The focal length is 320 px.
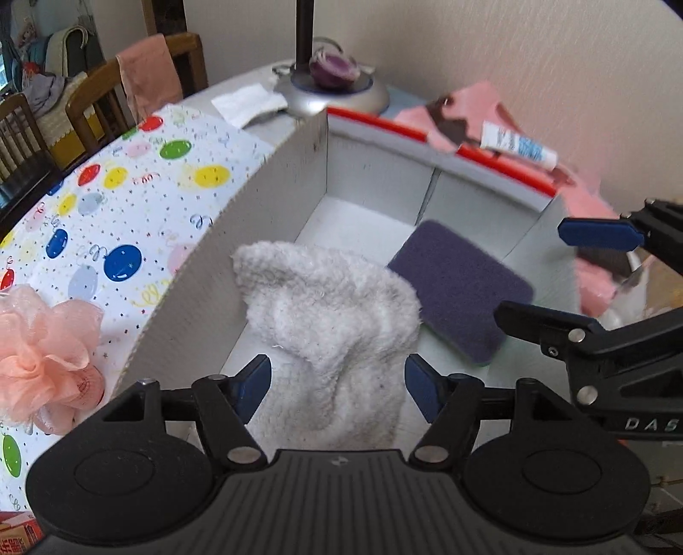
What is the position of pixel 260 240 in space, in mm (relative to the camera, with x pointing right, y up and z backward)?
(-55, 29, -217)

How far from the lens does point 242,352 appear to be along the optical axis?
0.23 meters

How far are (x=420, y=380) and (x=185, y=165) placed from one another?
35.7cm

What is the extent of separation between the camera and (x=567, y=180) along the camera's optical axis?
369 millimetres

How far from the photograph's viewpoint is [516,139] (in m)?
0.37

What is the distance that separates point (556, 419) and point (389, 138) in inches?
8.76

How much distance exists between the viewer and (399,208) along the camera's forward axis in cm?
29.1

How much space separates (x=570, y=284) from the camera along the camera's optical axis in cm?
16.0

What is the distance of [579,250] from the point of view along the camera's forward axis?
291 millimetres

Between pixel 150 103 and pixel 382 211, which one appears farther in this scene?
pixel 150 103

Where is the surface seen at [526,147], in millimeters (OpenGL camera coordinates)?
(265, 192, -364)

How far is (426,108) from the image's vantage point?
0.36 metres

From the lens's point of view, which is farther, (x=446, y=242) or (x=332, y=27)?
(x=332, y=27)

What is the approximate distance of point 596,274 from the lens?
27.5cm

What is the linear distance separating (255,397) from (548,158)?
46.8 centimetres

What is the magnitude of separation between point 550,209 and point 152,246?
0.36m

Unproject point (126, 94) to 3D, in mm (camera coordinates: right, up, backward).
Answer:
(-591, 525, -628)

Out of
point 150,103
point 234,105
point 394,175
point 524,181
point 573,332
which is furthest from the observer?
point 150,103

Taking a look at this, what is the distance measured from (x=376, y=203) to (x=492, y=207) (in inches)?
4.36

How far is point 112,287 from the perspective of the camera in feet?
0.83

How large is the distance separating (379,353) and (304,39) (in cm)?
43.5

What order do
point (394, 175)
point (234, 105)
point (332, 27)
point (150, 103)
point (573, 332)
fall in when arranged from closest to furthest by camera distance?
point (573, 332), point (394, 175), point (234, 105), point (332, 27), point (150, 103)

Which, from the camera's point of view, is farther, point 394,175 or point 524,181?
point 394,175
